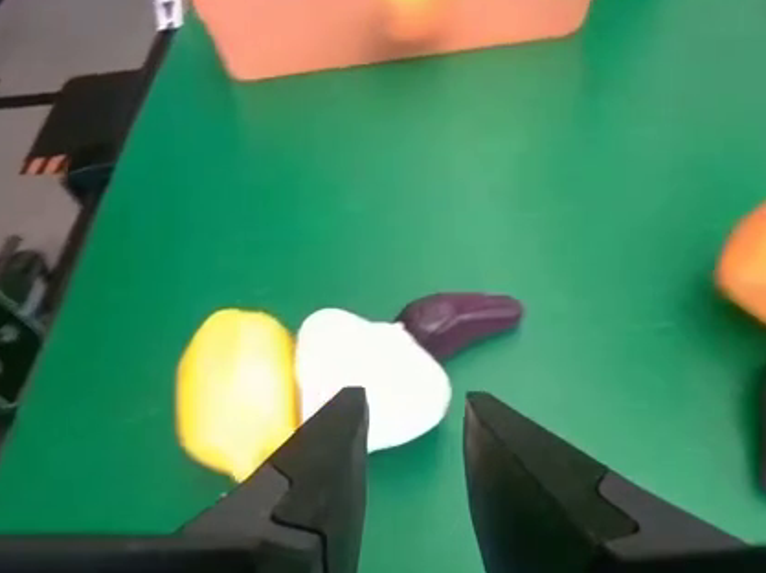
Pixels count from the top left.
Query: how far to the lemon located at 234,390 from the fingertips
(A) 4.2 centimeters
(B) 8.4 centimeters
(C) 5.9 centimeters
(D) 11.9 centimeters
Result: D
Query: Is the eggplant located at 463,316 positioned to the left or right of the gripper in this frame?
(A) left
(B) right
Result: B
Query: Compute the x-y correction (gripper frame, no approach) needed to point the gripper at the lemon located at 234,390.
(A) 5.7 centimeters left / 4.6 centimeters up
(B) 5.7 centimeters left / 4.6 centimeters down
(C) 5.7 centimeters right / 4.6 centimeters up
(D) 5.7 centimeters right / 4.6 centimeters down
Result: B
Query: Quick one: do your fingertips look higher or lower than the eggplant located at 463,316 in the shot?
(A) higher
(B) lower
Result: B
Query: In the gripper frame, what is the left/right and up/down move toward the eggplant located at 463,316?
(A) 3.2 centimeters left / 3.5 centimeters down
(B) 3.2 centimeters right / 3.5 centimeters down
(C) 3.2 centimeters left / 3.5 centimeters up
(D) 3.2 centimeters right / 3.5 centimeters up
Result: B
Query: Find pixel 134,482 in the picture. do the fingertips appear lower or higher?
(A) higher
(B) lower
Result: A
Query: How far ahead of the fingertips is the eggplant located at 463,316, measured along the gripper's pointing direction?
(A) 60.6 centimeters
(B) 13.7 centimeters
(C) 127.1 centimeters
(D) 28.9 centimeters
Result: B
